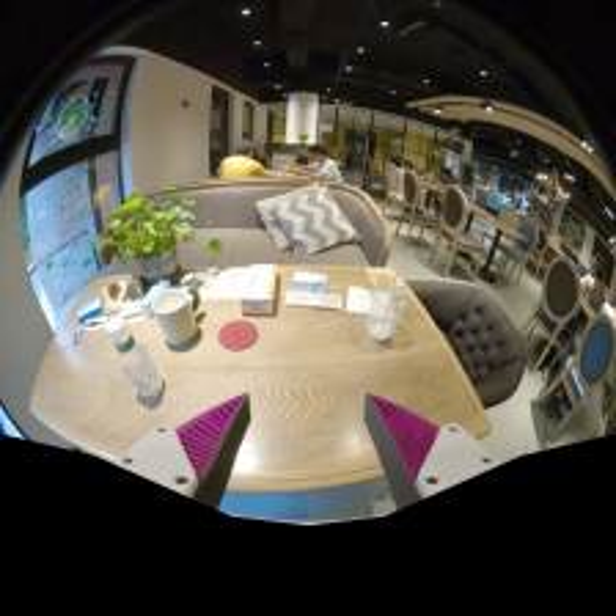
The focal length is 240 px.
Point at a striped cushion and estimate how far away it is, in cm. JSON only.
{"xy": [309, 218], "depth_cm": 129.0}
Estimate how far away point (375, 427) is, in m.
0.124
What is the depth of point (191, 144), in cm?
219.6
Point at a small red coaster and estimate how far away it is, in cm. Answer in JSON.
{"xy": [240, 336], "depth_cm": 50.4}
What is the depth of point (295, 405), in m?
0.387
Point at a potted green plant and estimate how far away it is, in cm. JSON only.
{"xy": [147, 232], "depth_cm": 50.7}
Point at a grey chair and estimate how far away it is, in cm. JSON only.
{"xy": [485, 334], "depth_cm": 73.9}
